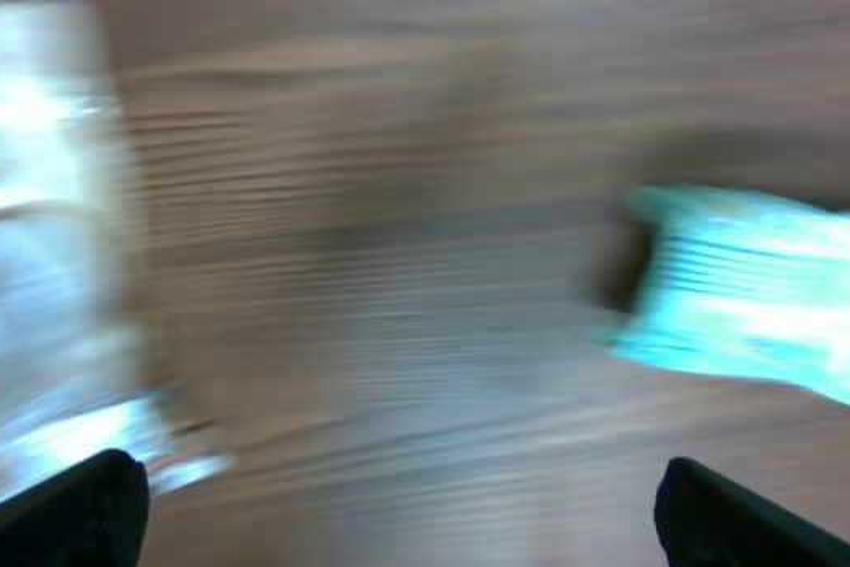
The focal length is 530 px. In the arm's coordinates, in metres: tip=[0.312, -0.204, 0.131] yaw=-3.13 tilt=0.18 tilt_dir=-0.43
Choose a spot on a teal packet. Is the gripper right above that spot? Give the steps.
Teal packet: at (777, 298)
Going straight down, the gripper lands at: (448, 253)
Gap right in the image ≈ 0.121 m
Gap up in the image ≈ -0.004 m
Image right, in the arm's axes = (cos(yaw), sin(yaw)) = (cos(-3.13), sin(-3.13)) = (-1.000, -0.012)
Image up, in the arm's axes = (-sin(yaw), cos(yaw)) = (0.012, -1.000)
Move = gap right × image right + gap up × image up = 0.121 × (-1.000, -0.012) + (-0.004) × (0.012, -1.000) = (-0.121, 0.003) m
New position = tip + move = (0.312, -0.204) + (-0.121, 0.003) = (0.191, -0.201) m
Length of the move = √((-0.121)² + 0.003²) = 0.121 m
Lined up (within 0.02 m)? 0.121 ≥ 0.02, so no
